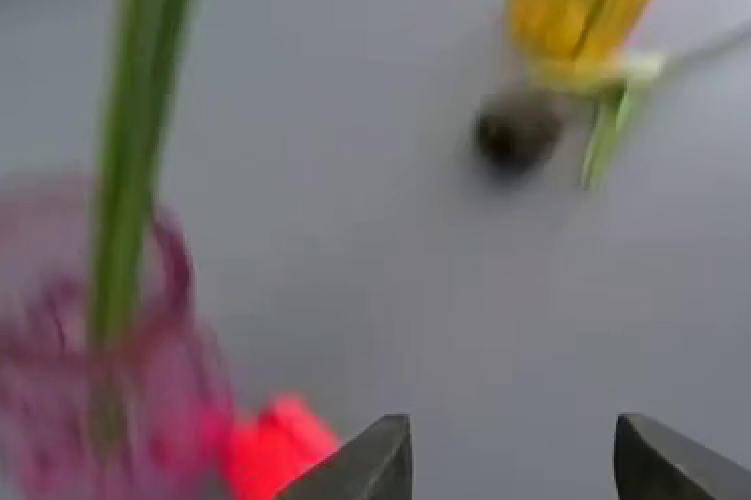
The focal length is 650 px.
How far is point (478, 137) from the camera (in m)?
0.294
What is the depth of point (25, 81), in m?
0.237
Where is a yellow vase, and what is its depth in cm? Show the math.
Location: (575, 7)
Edge pixels: (507, 14), (639, 14)
Apparent size = 639 − 507 = 132 px
Physical size ≈ 6.6 cm
Depth = focal length × physical size ÷ apparent size = 650 × 6.6 ÷ 132 = 32.5 cm
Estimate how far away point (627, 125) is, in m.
0.350
